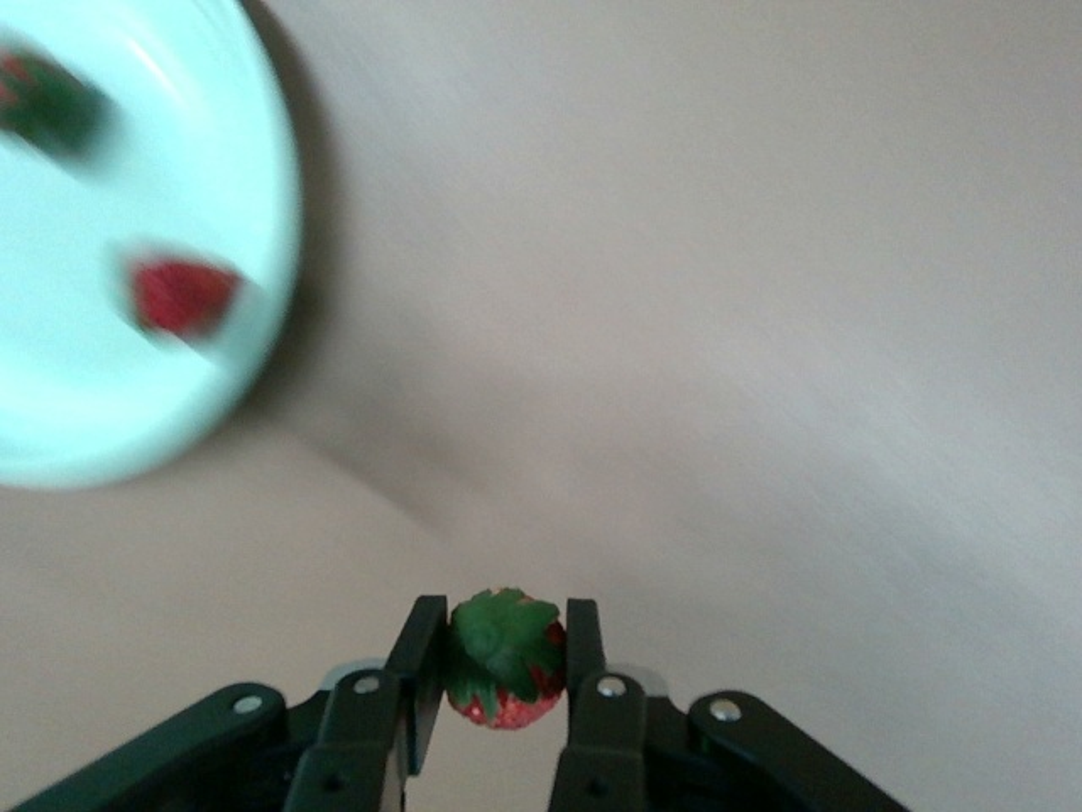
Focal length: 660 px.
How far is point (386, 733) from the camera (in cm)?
10.1
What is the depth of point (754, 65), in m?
0.206
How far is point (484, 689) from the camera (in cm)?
13.5
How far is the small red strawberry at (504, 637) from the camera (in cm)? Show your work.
Real size: about 3.0 cm
Edges: (504, 587), (504, 728)
Apparent size = 728 - 587 = 141 px
Distance = focal length * real size / apparent size = 660 * 3.0 / 141 = 14.0 cm
